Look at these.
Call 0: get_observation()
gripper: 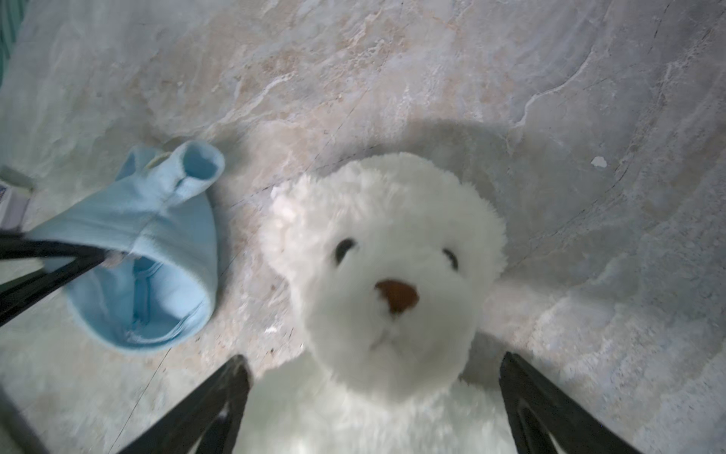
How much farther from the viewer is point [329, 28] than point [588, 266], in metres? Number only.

0.080

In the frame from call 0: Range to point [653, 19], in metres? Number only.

0.173

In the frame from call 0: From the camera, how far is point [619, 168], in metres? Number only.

0.167

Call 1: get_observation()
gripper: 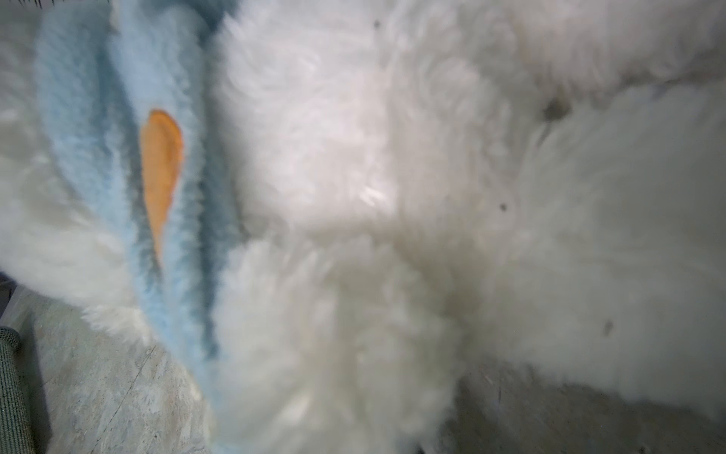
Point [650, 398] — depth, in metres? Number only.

0.074

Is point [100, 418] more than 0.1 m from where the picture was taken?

yes

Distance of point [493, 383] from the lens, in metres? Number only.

0.095

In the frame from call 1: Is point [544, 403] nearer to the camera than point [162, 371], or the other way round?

point [544, 403]

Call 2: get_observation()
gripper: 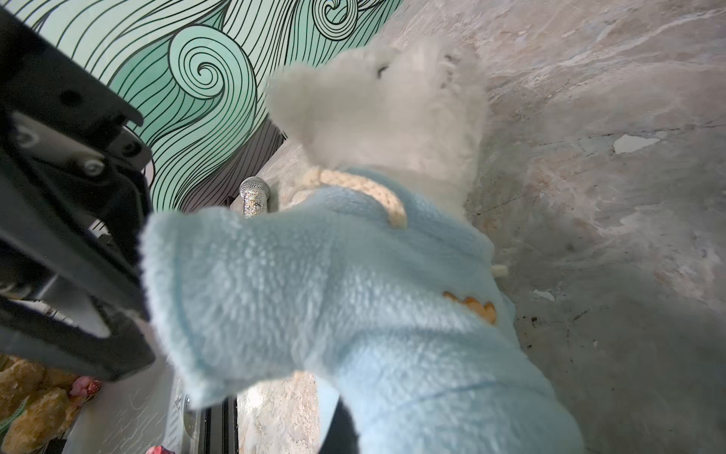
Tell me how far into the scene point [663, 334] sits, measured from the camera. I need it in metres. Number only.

0.123

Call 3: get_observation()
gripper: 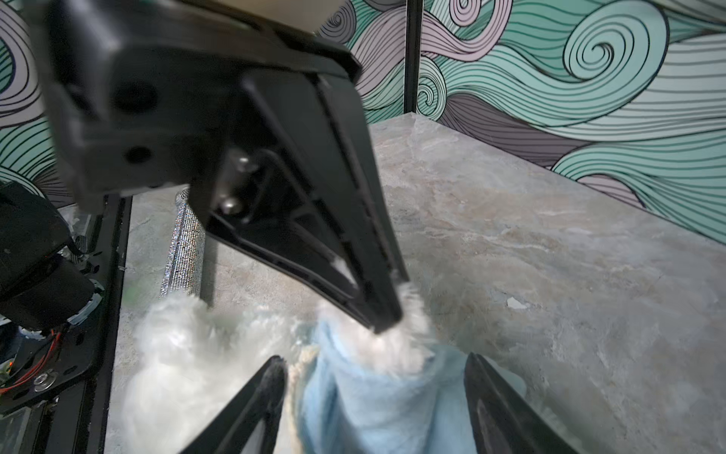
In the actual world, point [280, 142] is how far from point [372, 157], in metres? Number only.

0.034

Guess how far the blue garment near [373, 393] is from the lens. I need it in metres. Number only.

0.083

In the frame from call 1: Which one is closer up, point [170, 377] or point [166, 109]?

point [166, 109]

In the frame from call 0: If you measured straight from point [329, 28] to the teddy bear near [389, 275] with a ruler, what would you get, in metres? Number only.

0.247

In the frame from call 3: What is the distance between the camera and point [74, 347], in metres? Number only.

0.268

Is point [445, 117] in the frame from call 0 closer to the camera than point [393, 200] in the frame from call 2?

no

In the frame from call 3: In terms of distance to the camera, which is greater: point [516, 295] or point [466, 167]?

point [466, 167]

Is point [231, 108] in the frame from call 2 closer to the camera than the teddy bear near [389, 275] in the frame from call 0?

no

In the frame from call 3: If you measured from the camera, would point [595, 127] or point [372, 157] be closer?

point [372, 157]

